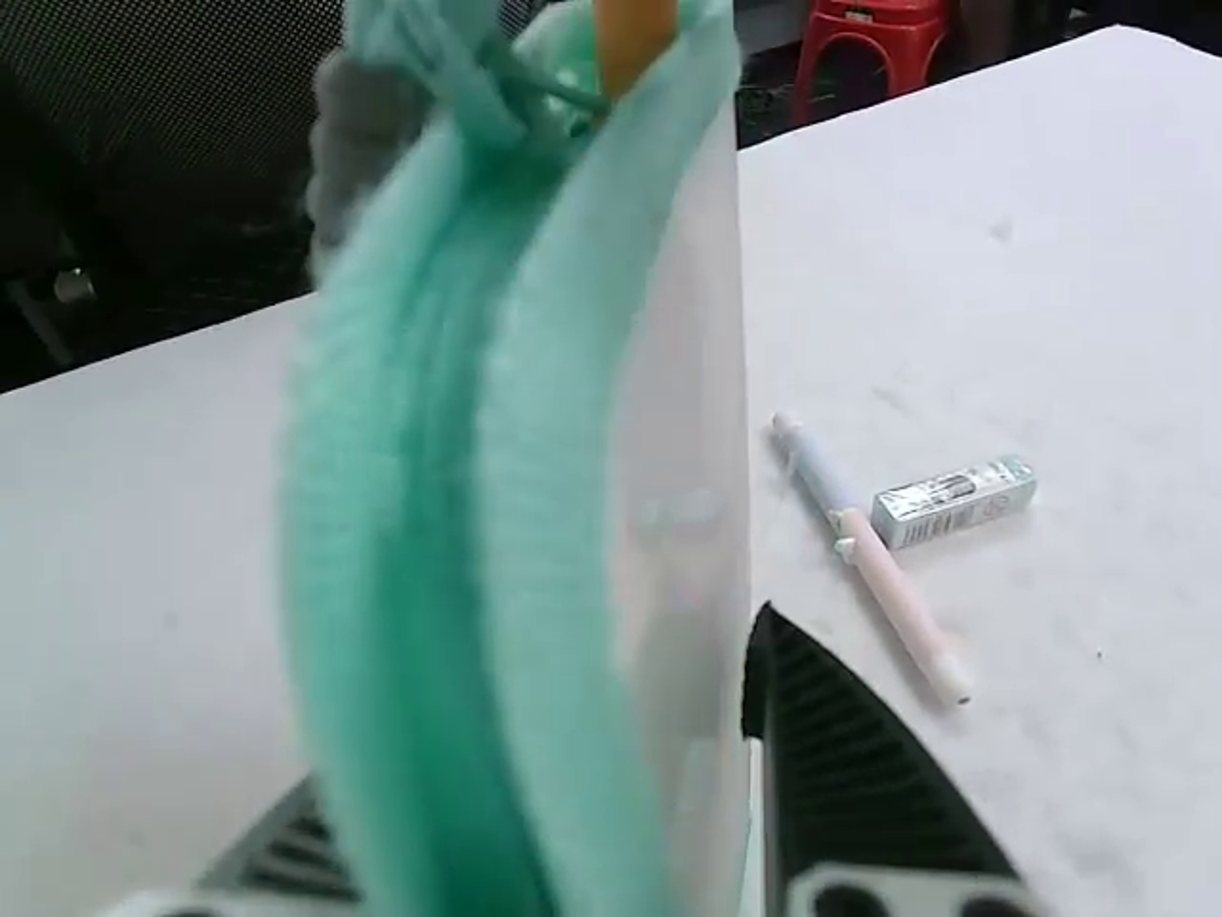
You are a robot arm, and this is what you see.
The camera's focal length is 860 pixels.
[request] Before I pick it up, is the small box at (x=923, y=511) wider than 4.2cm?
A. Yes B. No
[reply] B. No
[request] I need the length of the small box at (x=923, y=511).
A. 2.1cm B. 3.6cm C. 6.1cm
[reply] C. 6.1cm
